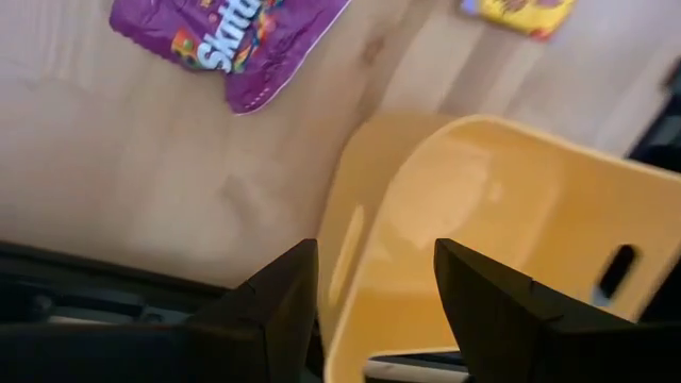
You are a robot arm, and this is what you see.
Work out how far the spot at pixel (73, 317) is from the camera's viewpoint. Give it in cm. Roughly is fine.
16 centimetres.
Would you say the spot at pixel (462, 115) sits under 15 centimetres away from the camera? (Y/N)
N.
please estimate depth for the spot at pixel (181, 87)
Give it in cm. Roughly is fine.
15 centimetres.
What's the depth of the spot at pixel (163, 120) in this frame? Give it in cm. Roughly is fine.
16 centimetres.
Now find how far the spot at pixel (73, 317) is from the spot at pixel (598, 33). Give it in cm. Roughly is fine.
34 centimetres.
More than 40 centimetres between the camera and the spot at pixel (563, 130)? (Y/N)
N.
